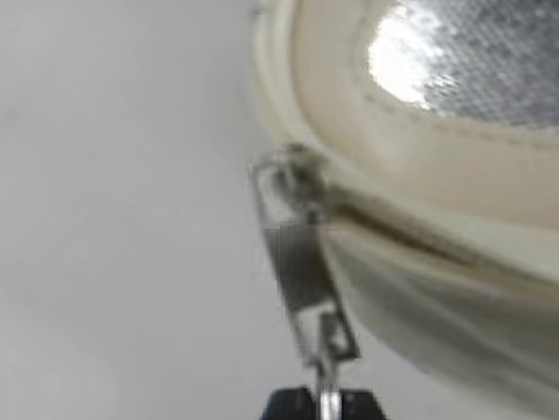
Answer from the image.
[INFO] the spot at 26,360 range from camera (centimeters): 27
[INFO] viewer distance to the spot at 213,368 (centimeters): 25
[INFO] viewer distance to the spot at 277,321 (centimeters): 25
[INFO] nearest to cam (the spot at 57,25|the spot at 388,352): spot at 388,352
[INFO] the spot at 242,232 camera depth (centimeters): 26
